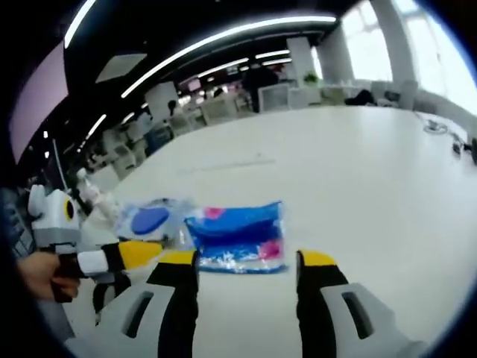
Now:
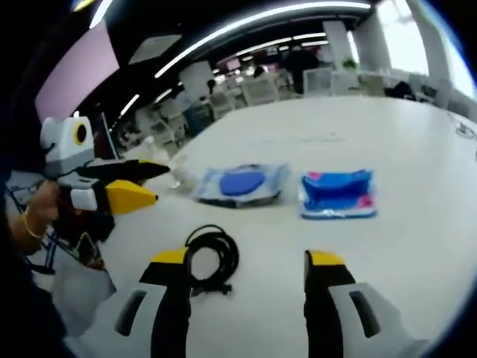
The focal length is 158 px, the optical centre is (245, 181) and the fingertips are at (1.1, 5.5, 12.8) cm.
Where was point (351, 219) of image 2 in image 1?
[252, 275]
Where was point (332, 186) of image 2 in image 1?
[224, 230]
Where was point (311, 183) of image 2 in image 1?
[196, 227]
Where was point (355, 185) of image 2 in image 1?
[257, 227]
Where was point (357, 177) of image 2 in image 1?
[261, 216]
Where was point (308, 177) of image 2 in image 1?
[198, 218]
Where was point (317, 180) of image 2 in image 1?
[213, 220]
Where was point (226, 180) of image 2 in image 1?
[137, 216]
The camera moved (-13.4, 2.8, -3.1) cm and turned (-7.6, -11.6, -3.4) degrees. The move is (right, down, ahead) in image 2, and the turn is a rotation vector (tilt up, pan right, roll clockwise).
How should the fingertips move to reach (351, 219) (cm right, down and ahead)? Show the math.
In image 1: (252, 275)
Lens distortion: too large to triangulate
Depth ≈ 19.8 cm
Right of the camera ≈ 16.3 cm
Down from the camera ≈ 5.8 cm
From the fingertips = (right, down, depth) − fingertips = (16.3, 5.8, 19.8) − (1.1, 5.5, 12.8) = (15.2, 0.3, 7.0) cm
Between the fingers? no
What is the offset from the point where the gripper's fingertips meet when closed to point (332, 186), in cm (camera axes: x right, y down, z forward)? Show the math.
In image 1: (224, 230)
Lens distortion: too large to triangulate
Depth ≈ 23.0 cm
Right of the camera ≈ 14.1 cm
Down from the camera ≈ 0.8 cm
From the fingertips = (right, down, depth) − fingertips = (14.1, 0.8, 23.0) − (1.1, 5.5, 12.8) = (13.0, -4.7, 10.2) cm
Between the fingers? no
